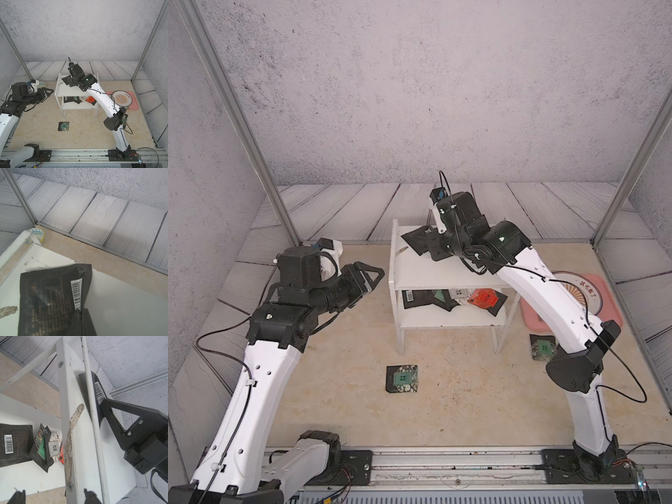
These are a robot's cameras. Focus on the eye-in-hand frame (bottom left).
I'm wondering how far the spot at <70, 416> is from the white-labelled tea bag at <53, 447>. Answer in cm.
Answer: About 22.8 cm.
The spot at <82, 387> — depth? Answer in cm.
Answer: About 18.0 cm.
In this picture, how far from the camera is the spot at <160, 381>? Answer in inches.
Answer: About 33.4 in.
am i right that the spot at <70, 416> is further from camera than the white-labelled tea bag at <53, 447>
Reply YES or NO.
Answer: NO.
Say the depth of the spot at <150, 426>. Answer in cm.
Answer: About 18.5 cm.
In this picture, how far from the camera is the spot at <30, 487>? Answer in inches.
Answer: About 10.2 in.
